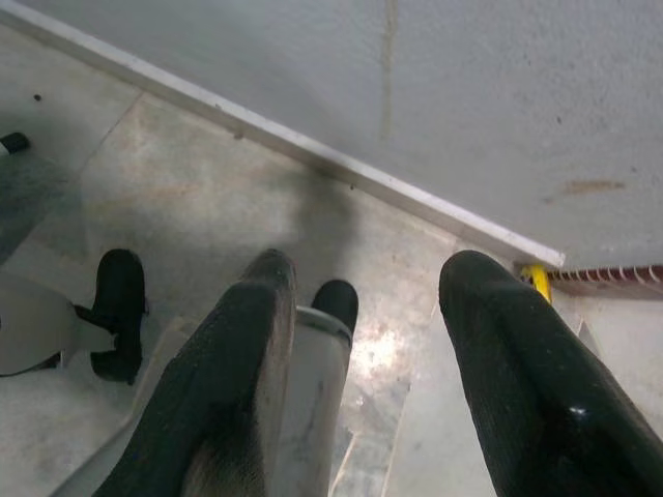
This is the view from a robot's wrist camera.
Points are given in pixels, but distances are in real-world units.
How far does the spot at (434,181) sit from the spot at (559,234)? 14.3 cm
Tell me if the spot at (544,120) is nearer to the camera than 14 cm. no
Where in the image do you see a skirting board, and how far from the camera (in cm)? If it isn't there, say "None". (312,146), 54.0 cm
